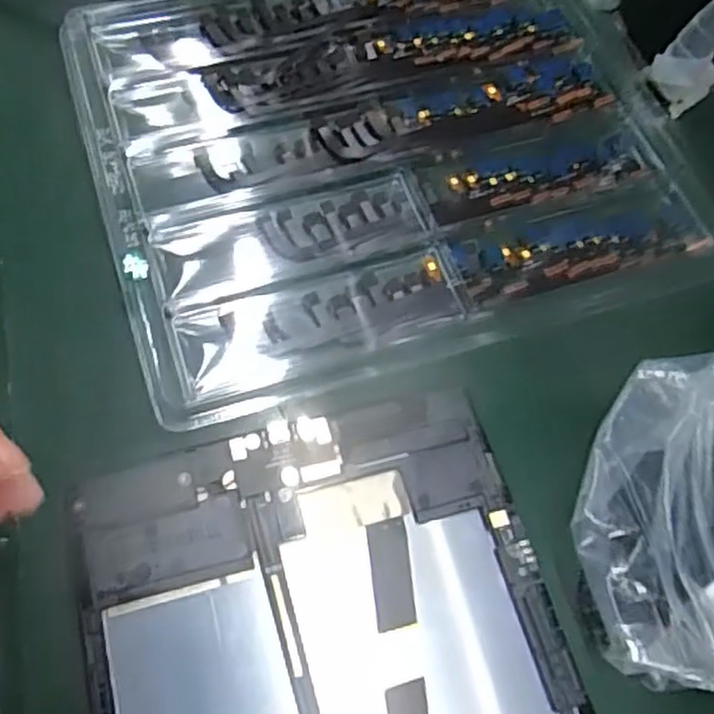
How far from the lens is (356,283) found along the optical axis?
31.7cm

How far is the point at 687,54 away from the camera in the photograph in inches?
14.14

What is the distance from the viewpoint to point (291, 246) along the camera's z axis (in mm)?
320

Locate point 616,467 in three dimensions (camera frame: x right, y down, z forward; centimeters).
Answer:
(9.3, 3.9, 27.8)

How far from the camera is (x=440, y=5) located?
1.246 ft

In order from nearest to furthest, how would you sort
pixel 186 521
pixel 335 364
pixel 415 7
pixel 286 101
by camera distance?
pixel 186 521, pixel 335 364, pixel 286 101, pixel 415 7

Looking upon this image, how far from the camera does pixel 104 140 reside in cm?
30.9

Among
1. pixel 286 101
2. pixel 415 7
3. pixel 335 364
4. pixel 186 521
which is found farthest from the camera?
pixel 415 7

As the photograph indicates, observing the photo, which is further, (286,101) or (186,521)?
(286,101)

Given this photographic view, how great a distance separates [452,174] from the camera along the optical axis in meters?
0.346

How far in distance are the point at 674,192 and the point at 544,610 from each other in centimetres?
21.1

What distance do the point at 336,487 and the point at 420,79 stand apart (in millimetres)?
215

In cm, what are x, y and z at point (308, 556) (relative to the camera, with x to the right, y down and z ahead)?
(-1.7, 6.7, 25.3)

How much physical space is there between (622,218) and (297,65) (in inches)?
6.83

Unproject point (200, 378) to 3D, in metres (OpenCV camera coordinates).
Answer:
(-0.064, 0.009, 0.291)

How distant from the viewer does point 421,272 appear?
0.322 meters

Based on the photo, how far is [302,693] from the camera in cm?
23.8

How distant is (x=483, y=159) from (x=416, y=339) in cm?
10.4

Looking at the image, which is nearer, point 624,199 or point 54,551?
point 54,551

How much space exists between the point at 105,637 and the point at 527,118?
11.64 inches

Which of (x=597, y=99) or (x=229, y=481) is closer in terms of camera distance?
(x=229, y=481)

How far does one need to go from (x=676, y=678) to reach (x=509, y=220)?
0.190 meters

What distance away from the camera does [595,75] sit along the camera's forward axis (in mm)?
375
